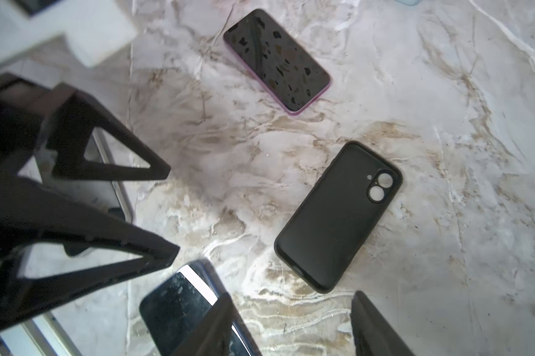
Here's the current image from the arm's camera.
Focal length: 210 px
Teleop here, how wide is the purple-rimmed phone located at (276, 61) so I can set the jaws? 2.8 in
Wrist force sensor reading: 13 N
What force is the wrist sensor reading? The wrist force sensor reads 13 N.
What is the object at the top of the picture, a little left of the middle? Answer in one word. Phone
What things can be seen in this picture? Phones, a black phone case and parts of a black gripper can be seen over a marbled surface.
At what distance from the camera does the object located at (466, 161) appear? 9.5 in
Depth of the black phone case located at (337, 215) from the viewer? 9.0 in
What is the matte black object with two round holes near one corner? A phone case
